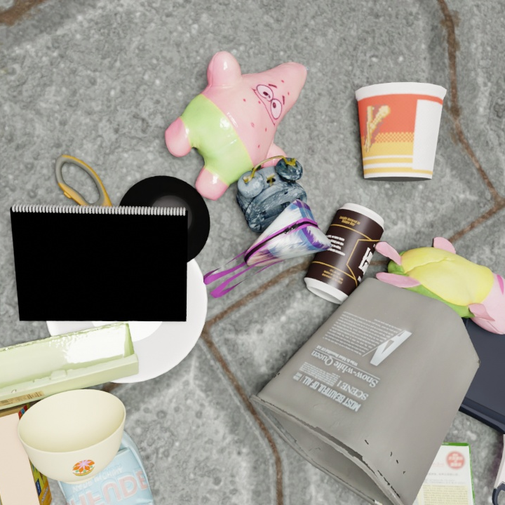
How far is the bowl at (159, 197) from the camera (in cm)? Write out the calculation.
Edges: (132, 185), (205, 244)
Physical span ≈ 11.9 cm
Span in the image = √((205 - 132)² + (244 - 185)²) = 94 px
Focal length ≈ 640 px
Distance from the camera = focal length × physical span / span in the image = 640 × 11.9 / 94 = 81.0 cm
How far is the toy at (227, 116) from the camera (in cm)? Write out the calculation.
Edges: (295, 62), (208, 199)
Physical span ≈ 21.9 cm
Span in the image = √((295 - 208)² + (199 - 62)²) = 162 px
Distance from the camera = focal length × physical span / span in the image = 640 × 21.9 / 162 = 86.5 cm
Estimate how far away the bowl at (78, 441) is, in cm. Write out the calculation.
Edges: (18, 432), (124, 432)
Physical span ≈ 12.2 cm
Span in the image = 124 - 18 = 106 px
Distance from the camera = focal length × physical span / span in the image = 640 × 12.2 / 106 = 73.7 cm
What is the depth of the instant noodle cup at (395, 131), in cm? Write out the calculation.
Edges: (400, 82), (400, 180)
Physical span ≈ 13.7 cm
Span in the image = 180 - 82 = 98 px
Distance from the camera = focal length × physical span / span in the image = 640 × 13.7 / 98 = 89.5 cm
